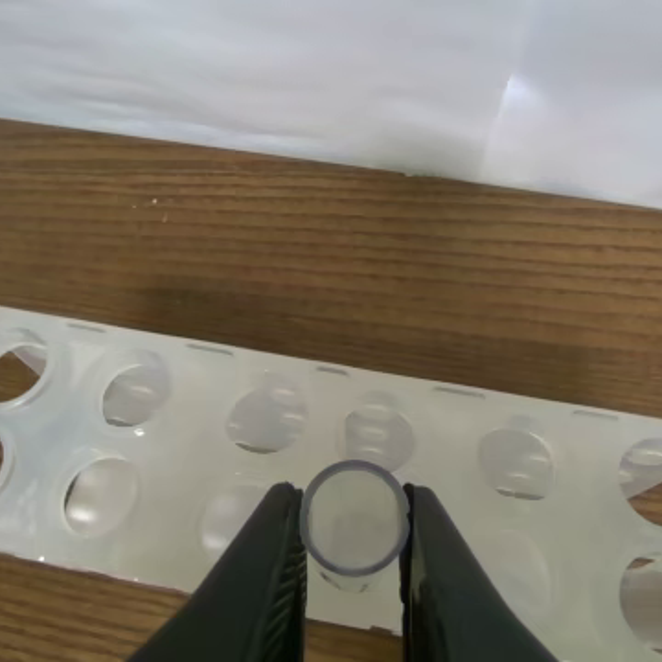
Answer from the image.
need width of the test tube located at <355, 525> -> Probably around 0.016 metres.
